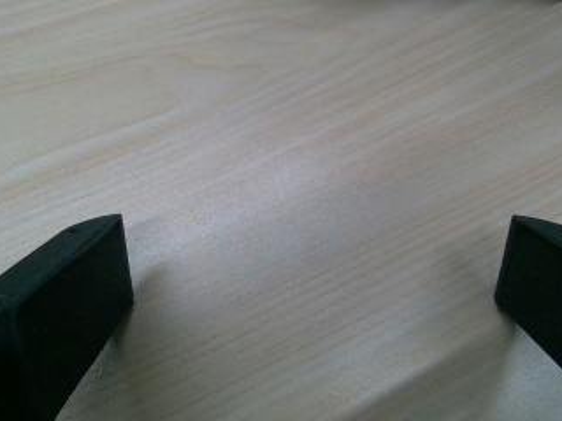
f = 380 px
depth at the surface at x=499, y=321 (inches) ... 4.0
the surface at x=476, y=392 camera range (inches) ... 3.7
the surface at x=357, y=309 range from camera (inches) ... 4.0
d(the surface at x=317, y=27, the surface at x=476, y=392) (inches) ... 5.5
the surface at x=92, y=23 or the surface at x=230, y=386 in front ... surface at x=230, y=386
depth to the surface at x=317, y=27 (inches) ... 6.2
